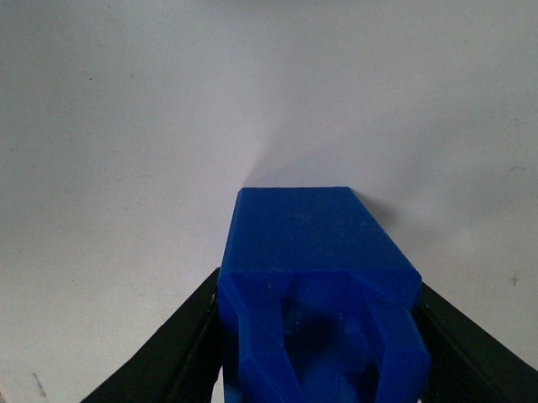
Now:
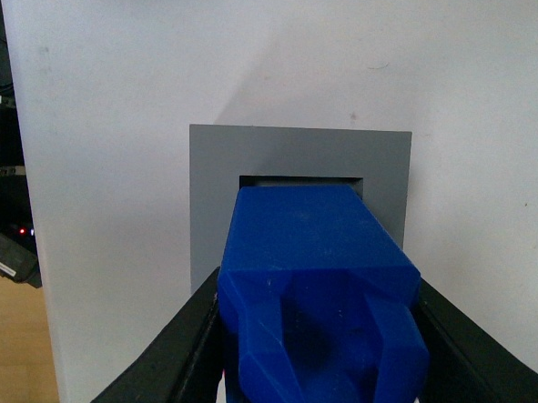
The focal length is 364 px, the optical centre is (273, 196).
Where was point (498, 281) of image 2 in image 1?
out of view
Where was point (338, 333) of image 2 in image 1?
moved
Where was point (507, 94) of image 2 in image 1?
out of view
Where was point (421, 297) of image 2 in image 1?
on the gripper
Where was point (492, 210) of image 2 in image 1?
out of view
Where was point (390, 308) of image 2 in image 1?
on the gripper
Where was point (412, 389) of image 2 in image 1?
on the gripper
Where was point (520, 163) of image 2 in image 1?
out of view
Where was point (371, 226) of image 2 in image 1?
on the gripper
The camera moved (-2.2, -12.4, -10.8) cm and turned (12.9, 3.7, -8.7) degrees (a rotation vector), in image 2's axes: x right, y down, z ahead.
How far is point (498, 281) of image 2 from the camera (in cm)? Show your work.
In image 1: out of view, so can't triangulate
Depth ≈ 25.5 cm
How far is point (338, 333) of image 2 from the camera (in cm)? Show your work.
In image 1: it moved, so can't triangulate
Depth ≈ 7.8 cm
